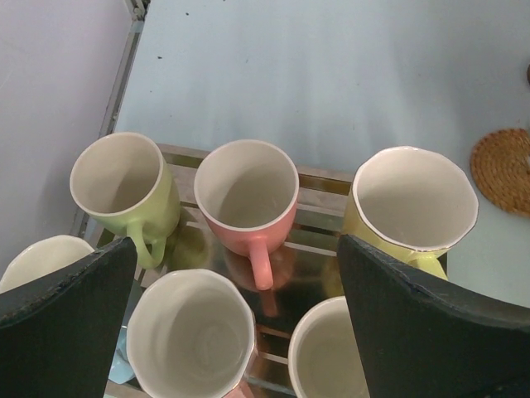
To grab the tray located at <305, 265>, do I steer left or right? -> From what I can see, right.
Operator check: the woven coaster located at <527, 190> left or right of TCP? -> I'm going with right.
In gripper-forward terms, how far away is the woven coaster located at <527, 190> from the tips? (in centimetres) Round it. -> The woven coaster located at <527, 190> is 15 centimetres ahead.
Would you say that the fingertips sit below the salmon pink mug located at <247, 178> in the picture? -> Yes.
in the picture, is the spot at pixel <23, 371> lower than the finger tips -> Yes.
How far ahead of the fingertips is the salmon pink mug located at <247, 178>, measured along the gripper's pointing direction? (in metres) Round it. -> The salmon pink mug located at <247, 178> is 0.14 metres ahead.
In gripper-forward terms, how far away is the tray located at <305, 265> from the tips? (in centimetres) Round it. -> 9 centimetres ahead.
